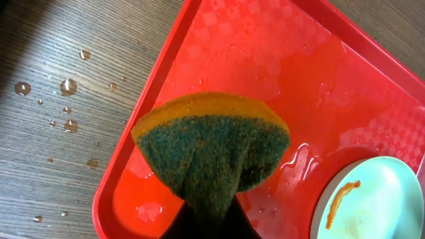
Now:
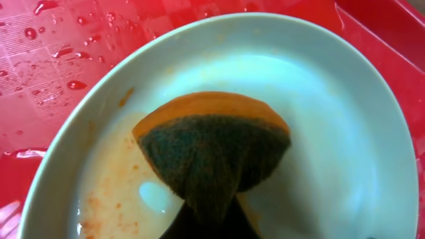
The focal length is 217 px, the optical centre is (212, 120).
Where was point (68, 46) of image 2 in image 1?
[238, 62]
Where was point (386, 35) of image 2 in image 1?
[368, 58]
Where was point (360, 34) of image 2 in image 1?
[355, 57]
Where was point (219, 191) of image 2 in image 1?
on the gripper
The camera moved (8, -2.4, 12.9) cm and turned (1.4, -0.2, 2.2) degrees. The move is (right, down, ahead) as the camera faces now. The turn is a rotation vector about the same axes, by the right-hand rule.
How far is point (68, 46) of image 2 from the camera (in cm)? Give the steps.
In image 1: (238, 62)
Lens distortion: small
Corrected for the turn = (238, 62) rotated by (-1.4, 0.2, -2.2) degrees = (236, 67)
Disparity in x = 236 - 68 = 168 px
Pixels from centre = 236 - 212 = 24 px
Depth = (focal length * move right - pixels from centre * move ahead) / disparity = (217 * 8 - 24 * 12.9) / 168 = (1736 - 309.6) / 168 = 1426.4 / 168 = 8.5 cm
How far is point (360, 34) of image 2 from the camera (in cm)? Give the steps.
In image 1: (355, 57)
Lens distortion: small
Corrected for the turn = (355, 57) rotated by (-1.4, 0.2, -2.2) degrees = (353, 57)
Disparity in y = 57 - 34 = 23 px
Pixels from centre = 57 - 120 = -63 px
Depth = (focal length * move down - pixels from centre * move ahead) / disparity = (217 * (-2.4) - (-63) * 12.9) / 23 = (-520.8 - (-812.7)) / 23 = 291.9 / 23 = 12.7 cm
